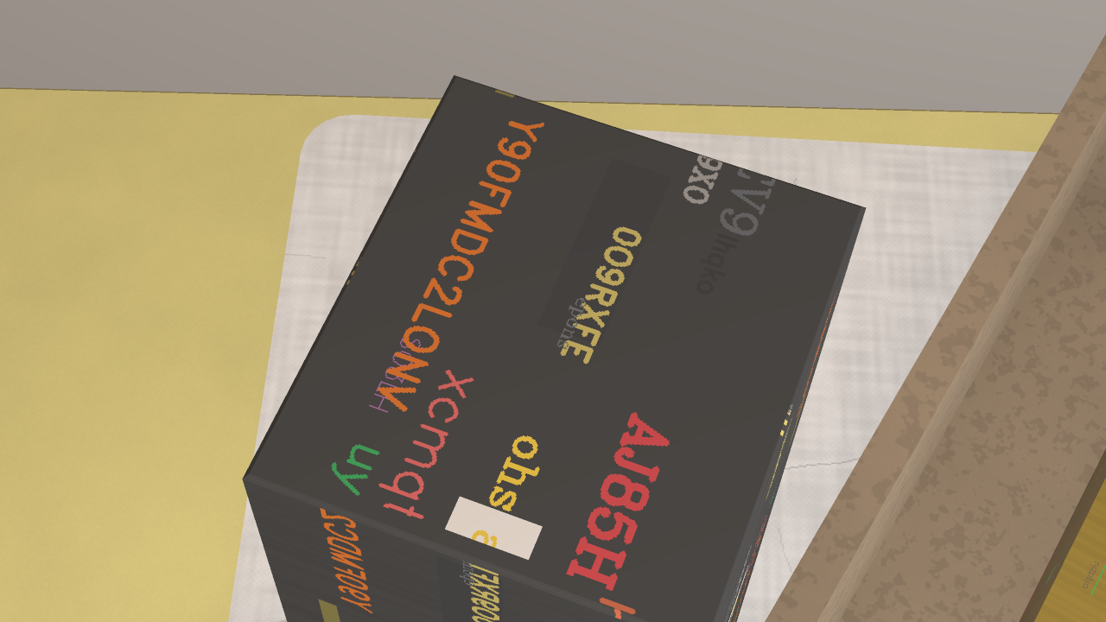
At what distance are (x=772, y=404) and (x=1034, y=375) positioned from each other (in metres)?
0.258

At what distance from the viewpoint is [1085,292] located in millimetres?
507

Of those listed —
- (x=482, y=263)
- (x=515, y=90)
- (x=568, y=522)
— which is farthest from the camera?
(x=515, y=90)

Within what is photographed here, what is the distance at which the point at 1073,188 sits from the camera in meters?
0.466

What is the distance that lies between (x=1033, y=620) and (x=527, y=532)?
213 mm

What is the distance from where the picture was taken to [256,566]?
0.463 m

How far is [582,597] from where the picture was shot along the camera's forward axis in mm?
241

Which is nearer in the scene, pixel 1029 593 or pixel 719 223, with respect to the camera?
pixel 719 223

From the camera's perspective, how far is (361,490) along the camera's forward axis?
9.78 inches

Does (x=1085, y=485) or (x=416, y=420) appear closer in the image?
(x=416, y=420)

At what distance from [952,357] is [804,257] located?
0.339 ft

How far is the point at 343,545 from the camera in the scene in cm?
25.7

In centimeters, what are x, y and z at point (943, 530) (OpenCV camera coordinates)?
(10.4, 5.9, 46.9)

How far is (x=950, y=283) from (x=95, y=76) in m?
0.537

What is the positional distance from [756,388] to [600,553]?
3.5 cm

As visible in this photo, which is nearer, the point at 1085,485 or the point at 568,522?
the point at 568,522

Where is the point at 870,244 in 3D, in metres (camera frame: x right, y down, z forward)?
(0.094, -0.020, 0.518)

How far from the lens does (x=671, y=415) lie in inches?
10.05

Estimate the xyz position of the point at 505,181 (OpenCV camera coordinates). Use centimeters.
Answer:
(-0.8, -2.0, 27.5)

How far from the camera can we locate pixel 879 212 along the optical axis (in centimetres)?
52.3

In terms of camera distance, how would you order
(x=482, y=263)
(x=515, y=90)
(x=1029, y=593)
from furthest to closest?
(x=515, y=90) → (x=1029, y=593) → (x=482, y=263)

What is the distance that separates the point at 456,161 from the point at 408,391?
4.2cm

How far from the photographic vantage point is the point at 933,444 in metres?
0.448
